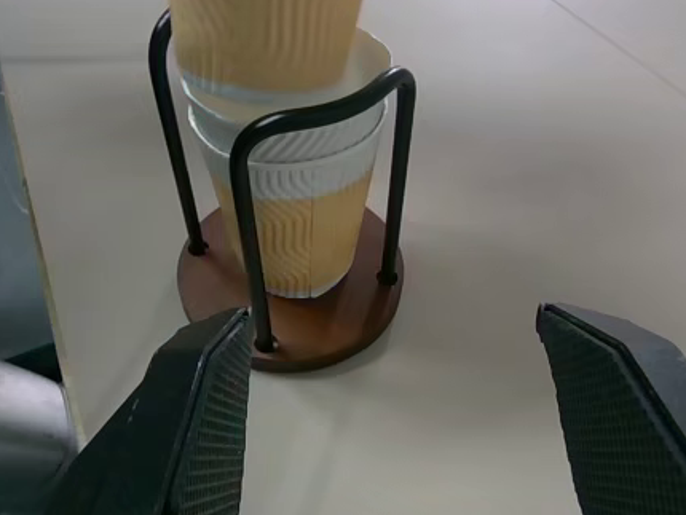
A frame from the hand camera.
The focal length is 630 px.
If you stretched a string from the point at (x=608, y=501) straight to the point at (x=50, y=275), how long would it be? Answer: 27.8 centimetres
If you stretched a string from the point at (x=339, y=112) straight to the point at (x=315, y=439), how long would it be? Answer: 12.8 centimetres
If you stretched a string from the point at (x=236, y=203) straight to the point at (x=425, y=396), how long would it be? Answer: 11.5 centimetres
